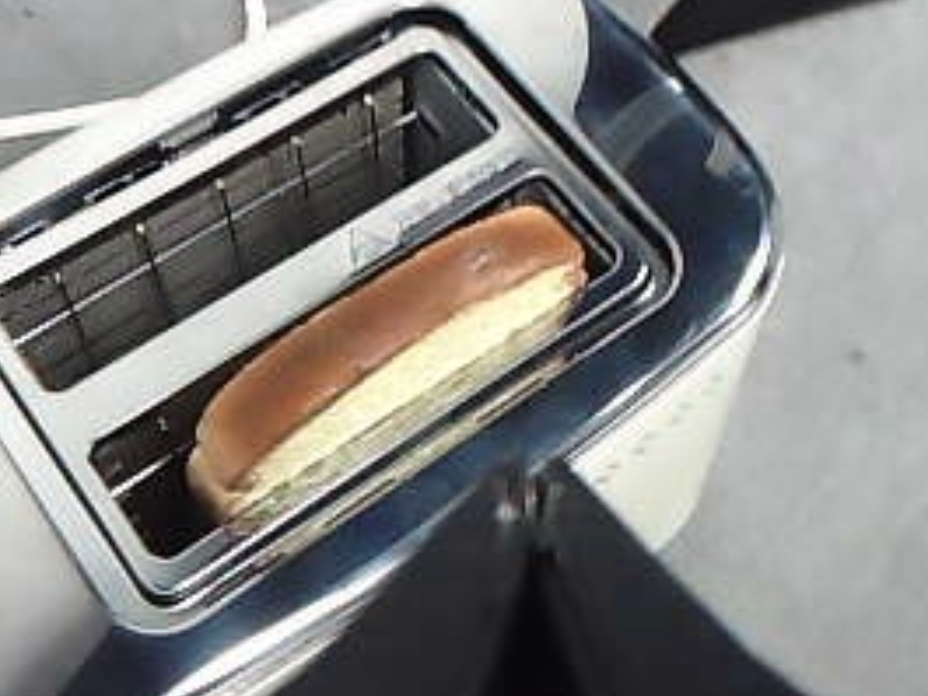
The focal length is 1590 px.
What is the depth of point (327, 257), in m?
0.42
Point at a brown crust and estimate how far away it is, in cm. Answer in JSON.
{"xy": [516, 243], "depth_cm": 37.9}
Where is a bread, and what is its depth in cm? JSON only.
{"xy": [414, 337], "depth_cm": 36.1}
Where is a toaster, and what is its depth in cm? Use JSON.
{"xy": [1, 379], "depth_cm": 39.1}
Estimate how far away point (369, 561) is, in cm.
37.2
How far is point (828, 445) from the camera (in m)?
0.59
